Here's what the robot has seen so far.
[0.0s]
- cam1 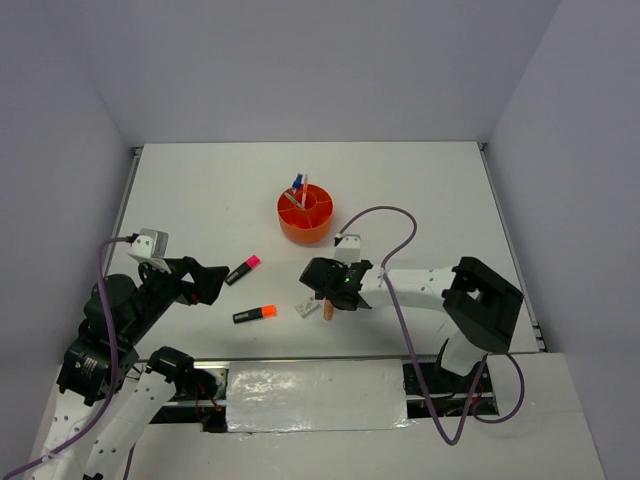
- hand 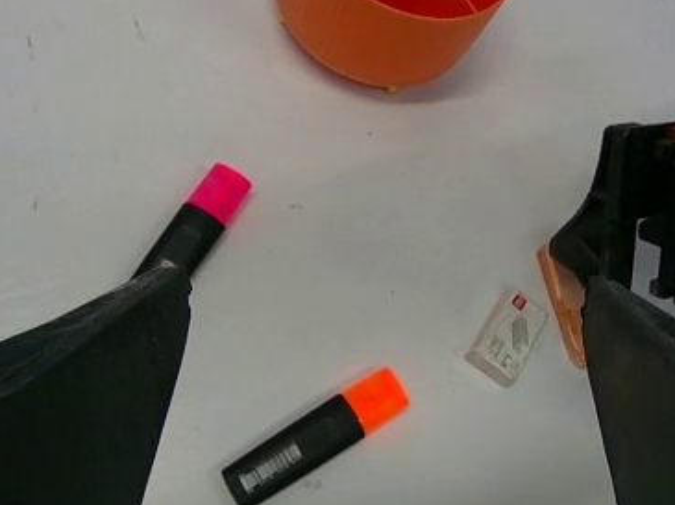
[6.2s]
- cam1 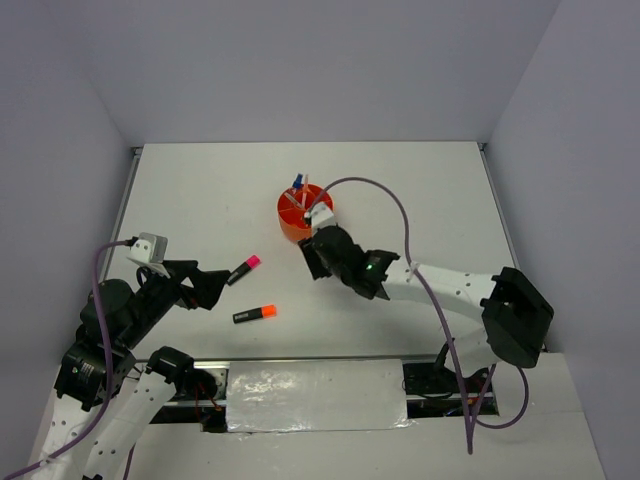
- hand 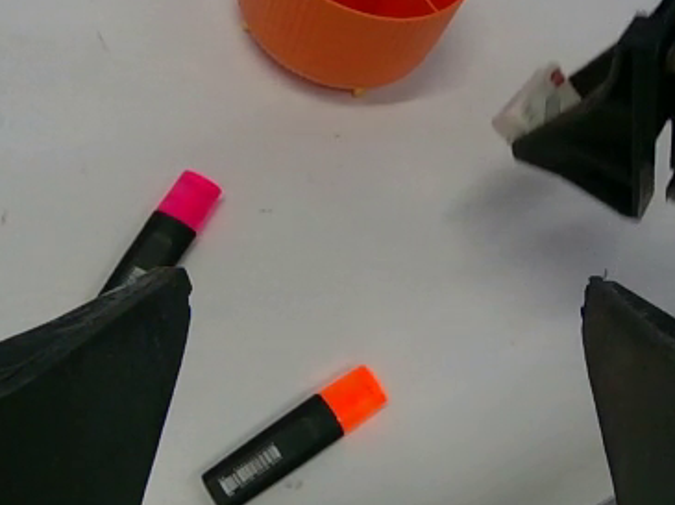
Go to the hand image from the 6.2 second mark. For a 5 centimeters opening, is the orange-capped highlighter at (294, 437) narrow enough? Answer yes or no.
Yes.
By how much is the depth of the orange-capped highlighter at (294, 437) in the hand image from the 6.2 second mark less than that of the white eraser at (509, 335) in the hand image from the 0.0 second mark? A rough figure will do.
6 centimeters.
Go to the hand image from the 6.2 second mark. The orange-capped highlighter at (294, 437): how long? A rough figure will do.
About 10 centimeters.
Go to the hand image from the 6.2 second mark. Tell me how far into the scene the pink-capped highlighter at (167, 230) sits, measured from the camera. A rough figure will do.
About 40 centimeters.
